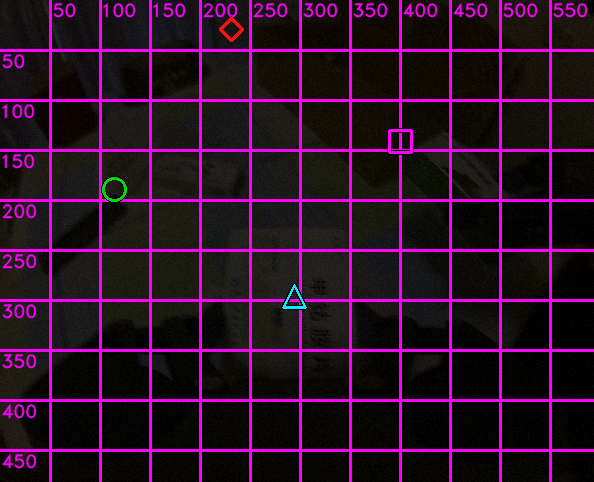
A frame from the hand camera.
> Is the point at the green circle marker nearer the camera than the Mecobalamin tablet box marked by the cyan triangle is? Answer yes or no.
No.
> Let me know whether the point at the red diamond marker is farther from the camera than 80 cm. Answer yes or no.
Yes.
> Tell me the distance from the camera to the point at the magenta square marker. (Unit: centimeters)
It's about 29.2 cm away.
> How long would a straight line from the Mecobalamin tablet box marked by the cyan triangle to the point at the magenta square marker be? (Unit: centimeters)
The distance is about 24.4 cm.
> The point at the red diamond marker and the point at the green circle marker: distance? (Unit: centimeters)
Around 107.6 cm, point to point.
